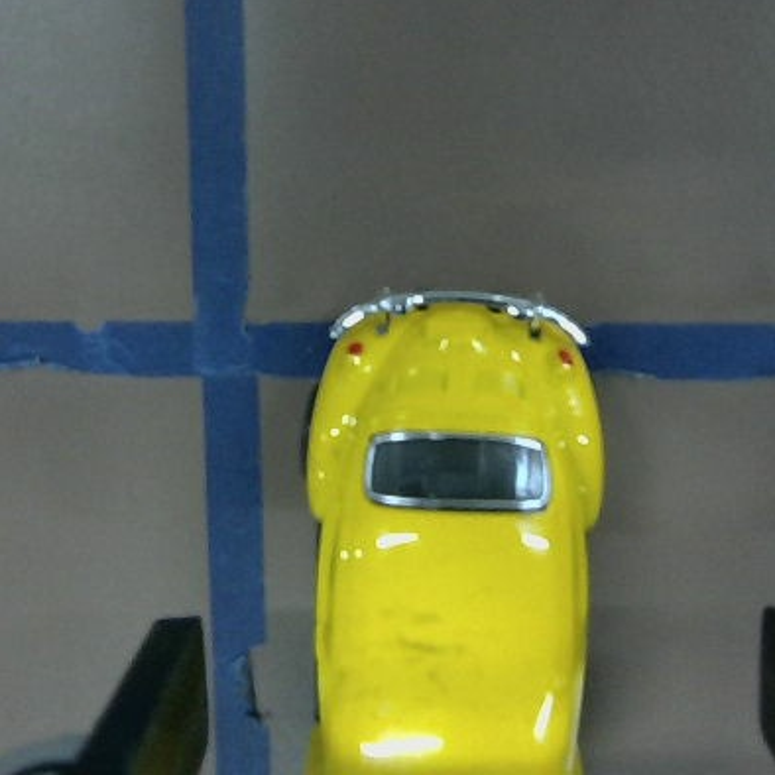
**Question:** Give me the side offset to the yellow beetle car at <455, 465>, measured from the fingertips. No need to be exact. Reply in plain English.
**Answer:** The side offset from the fingertips to the yellow beetle car at <455, 465> works out to 5 mm to the left.

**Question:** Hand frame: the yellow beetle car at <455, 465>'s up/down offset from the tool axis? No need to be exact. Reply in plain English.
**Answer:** To bring the jaws onto the yellow beetle car at <455, 465> vertically in the wrist view, the gripper should travel 39 mm up.

